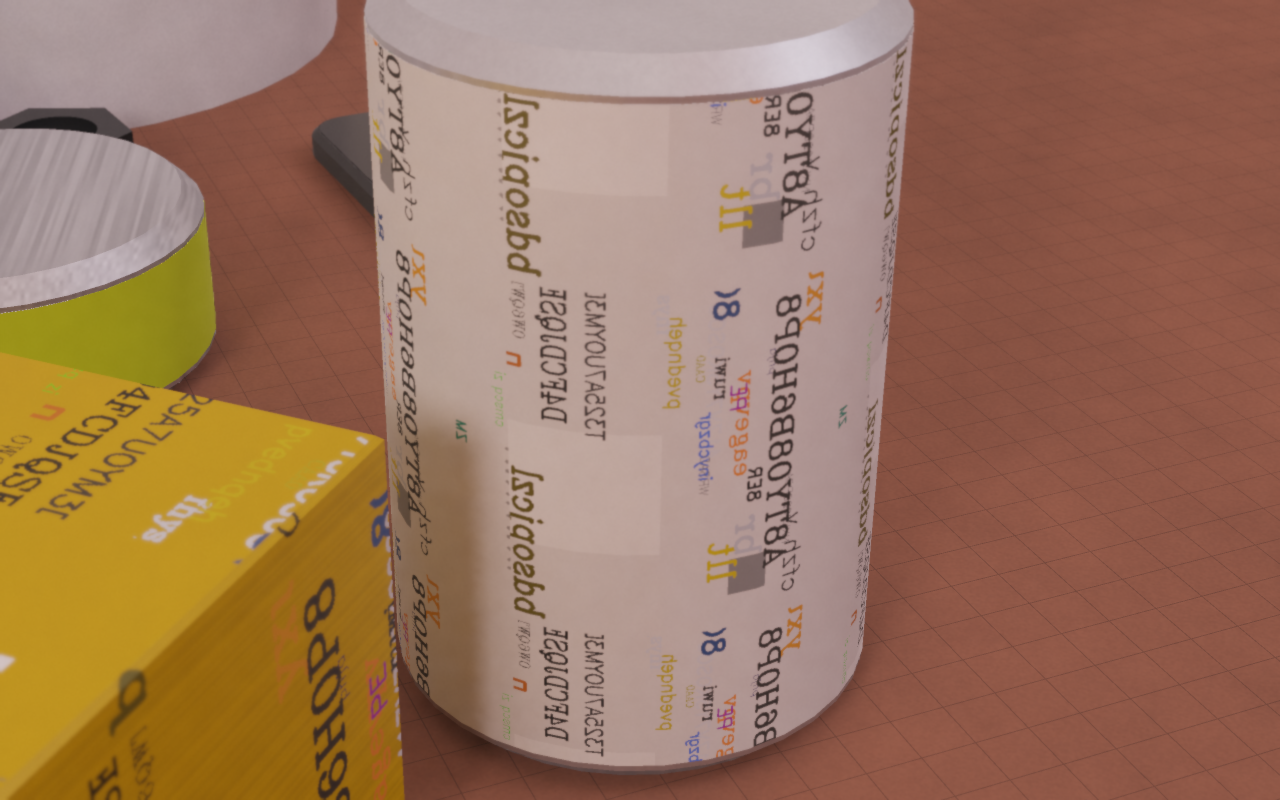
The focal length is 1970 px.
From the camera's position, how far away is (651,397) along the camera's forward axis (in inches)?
10.01

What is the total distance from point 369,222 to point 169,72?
3.55 inches

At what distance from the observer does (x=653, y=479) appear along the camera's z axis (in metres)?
0.260

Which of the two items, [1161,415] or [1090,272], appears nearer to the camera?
[1161,415]

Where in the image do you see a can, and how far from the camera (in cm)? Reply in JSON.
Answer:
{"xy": [634, 360], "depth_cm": 25.2}

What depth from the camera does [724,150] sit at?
23.9cm

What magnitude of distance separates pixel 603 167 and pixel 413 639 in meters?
0.091

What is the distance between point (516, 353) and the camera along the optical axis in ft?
0.836

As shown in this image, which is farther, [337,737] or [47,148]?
[47,148]

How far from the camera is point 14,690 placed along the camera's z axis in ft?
0.623

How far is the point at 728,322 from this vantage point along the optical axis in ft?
0.824

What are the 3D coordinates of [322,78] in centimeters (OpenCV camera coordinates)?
(-8.9, -9.0, 55.2)

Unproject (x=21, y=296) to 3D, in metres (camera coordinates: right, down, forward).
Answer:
(-0.111, -0.019, 0.353)

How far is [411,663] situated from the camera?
30.0 cm

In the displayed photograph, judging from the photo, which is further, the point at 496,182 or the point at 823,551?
the point at 823,551

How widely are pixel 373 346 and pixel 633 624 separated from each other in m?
0.153

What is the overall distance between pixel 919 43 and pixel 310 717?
402 mm

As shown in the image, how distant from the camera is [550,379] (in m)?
0.255
